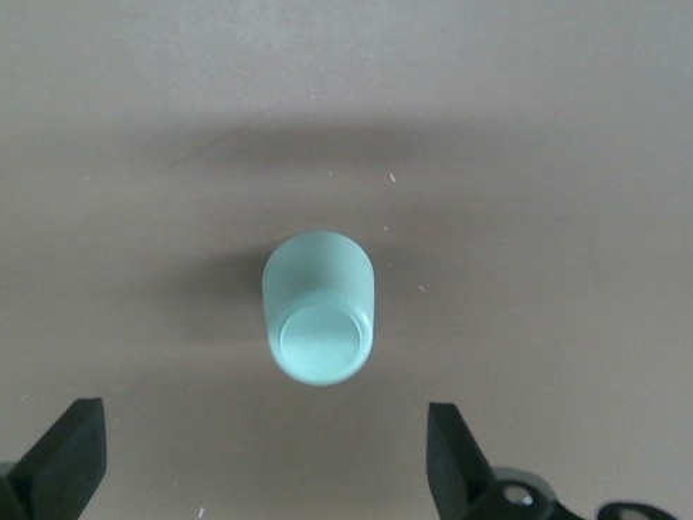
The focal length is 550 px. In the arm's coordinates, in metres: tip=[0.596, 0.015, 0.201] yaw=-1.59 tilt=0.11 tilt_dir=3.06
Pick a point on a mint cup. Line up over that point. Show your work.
Mint cup: pixel (319, 274)
Spot straight below the gripper: (290, 236)
Offset right in the image ≈ 0.017 m
Offset up in the image ≈ -0.008 m
Image right, in the arm's axes = (cos(yaw), sin(yaw)) = (cos(-1.59), sin(-1.59)) = (-0.019, -1.000)
Image up, in the arm's axes = (-sin(yaw), cos(yaw)) = (1.000, -0.019)
Move = offset right × image right + offset up × image up = 0.017 × (-0.019, -1.000) + (-0.008) × (1.000, -0.019) = (-0.008, -0.017) m
New position = tip + move = (0.596, 0.015) + (-0.008, -0.017) = (0.588, -0.002) m
Length of the move = √((-0.008)² + (-0.017)²) = 0.019 m
Lined up already (within 0.02 m)? 0.019 < 0.02, so yes
